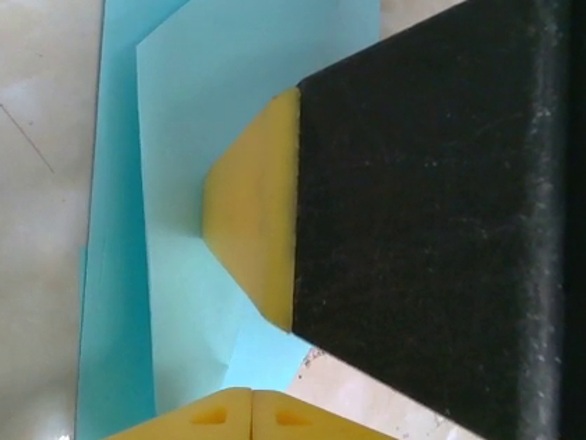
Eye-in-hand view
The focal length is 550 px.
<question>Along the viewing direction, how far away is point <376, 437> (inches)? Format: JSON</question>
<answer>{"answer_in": 2.9}</answer>
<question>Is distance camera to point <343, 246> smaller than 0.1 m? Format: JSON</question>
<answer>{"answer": true}</answer>
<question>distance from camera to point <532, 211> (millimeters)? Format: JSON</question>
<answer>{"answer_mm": 57}</answer>
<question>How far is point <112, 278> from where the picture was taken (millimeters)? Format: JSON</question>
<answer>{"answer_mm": 110}</answer>
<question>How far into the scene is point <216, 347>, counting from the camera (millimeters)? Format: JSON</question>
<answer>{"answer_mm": 129}</answer>
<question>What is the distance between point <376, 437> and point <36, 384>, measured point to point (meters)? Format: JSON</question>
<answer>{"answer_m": 0.064}</answer>
